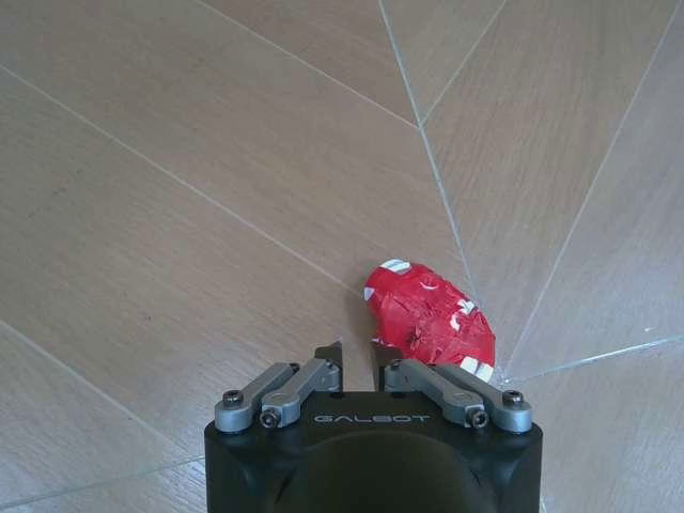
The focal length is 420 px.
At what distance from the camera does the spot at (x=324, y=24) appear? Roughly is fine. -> Close to 36 centimetres.
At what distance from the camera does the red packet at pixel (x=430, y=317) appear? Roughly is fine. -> Close to 25 centimetres.
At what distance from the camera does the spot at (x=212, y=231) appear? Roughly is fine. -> Close to 29 centimetres.
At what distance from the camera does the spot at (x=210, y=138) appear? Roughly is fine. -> Close to 32 centimetres.
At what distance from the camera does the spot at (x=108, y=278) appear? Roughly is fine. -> Close to 28 centimetres.
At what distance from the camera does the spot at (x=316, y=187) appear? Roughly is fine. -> Close to 31 centimetres.
